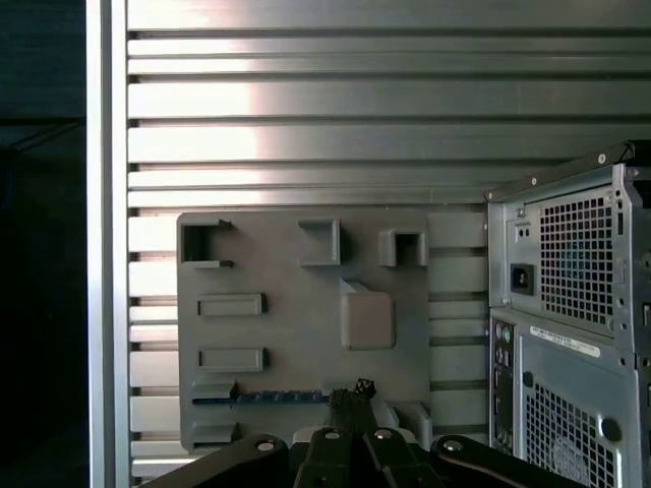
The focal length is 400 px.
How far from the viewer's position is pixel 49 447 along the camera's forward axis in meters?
1.17

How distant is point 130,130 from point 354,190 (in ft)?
0.68

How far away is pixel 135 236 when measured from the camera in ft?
1.17

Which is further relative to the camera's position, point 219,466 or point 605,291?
point 605,291

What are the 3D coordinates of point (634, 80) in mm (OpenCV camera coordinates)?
(282, -153, 362)

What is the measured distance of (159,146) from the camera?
358 mm

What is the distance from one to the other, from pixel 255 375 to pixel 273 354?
24mm

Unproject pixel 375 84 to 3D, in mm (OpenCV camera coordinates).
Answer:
(46, -147, 360)

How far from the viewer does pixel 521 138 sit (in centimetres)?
36.0

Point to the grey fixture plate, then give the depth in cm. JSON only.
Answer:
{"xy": [296, 337], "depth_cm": 35.0}

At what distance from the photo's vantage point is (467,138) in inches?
14.18

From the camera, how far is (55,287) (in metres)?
1.17

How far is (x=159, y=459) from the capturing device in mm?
353

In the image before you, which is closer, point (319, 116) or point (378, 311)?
point (378, 311)

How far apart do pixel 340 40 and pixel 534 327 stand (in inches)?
11.34

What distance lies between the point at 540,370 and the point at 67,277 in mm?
1274

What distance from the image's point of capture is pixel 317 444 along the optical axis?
103 millimetres

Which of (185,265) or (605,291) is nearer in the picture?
(605,291)
